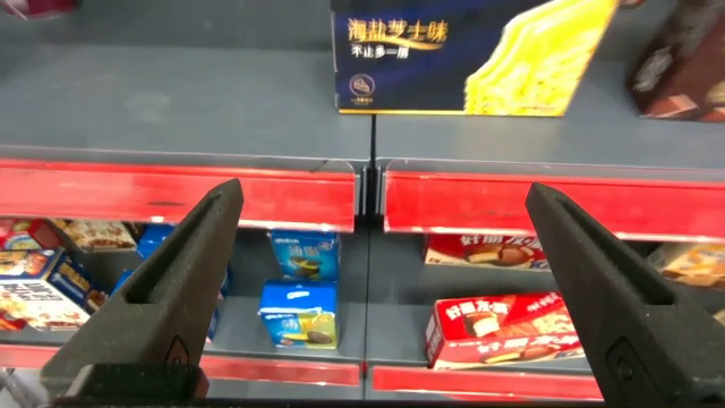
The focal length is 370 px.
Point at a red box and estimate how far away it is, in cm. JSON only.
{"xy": [487, 330], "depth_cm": 47.4}
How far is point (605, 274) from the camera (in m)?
0.084
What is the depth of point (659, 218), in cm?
24.3
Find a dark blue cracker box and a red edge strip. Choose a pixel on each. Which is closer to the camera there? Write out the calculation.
Dark blue cracker box: at (298, 305), depth ≈ 47.1 cm
Red edge strip: at (238, 368), depth ≈ 55.8 cm
Compare the depths: 47.1 < 55.8
Answer: dark blue cracker box
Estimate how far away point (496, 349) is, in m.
0.492
